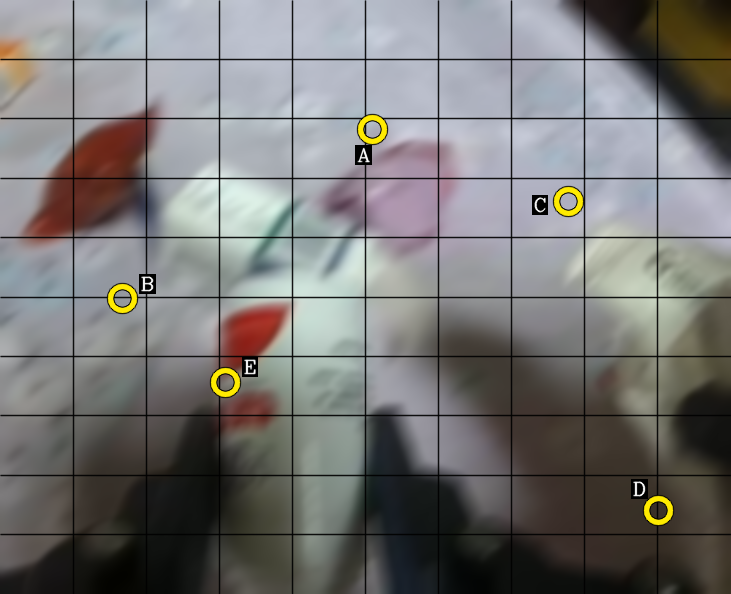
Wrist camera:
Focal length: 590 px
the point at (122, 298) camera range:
23.0 cm
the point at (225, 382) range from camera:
11.1 cm
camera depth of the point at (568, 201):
32.6 cm
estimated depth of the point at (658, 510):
22.4 cm
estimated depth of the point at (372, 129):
32.6 cm
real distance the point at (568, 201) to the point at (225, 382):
26.9 cm
